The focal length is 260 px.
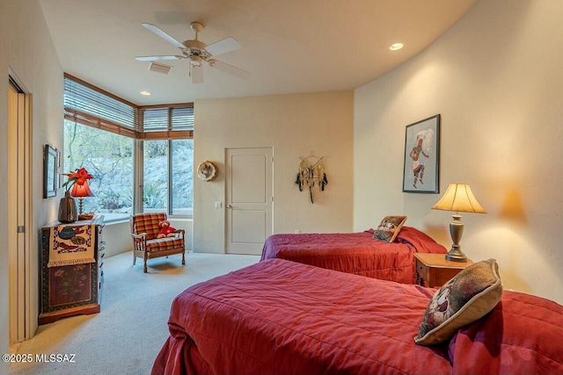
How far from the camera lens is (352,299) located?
1531 mm

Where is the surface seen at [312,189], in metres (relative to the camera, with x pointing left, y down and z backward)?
(-0.58, 0.03, -4.82)

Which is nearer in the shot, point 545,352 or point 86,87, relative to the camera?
point 545,352

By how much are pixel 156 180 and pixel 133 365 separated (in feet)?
13.6

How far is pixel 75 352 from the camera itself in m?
2.09

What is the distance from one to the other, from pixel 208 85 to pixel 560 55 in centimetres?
419

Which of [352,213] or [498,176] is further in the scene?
[352,213]

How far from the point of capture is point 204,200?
16.9 feet

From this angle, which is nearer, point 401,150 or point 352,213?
point 401,150

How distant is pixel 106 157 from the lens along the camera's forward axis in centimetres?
489

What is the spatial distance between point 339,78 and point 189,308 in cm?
384

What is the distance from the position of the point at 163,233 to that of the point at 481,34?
4.84 meters

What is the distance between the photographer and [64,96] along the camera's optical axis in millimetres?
3949

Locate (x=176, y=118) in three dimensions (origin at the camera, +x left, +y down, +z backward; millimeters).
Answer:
(2200, -1436, -5441)

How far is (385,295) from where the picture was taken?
1.57 meters

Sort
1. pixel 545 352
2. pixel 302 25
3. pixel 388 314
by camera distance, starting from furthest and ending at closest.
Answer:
1. pixel 302 25
2. pixel 388 314
3. pixel 545 352

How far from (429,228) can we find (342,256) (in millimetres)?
1191

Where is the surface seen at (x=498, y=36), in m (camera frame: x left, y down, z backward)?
(-1.78, -1.24, -2.13)

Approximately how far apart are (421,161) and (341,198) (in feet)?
5.95

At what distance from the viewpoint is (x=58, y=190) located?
3279 mm

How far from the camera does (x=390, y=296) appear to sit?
1567 millimetres

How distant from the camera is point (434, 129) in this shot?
2934 millimetres

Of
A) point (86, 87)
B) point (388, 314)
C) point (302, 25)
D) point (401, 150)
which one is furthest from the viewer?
point (86, 87)
